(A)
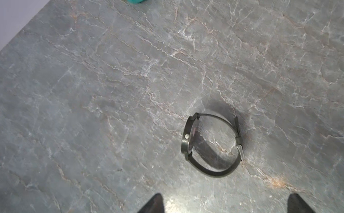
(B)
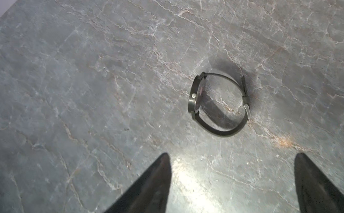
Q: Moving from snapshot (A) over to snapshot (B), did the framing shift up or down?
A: down
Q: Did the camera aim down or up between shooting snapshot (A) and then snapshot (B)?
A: down
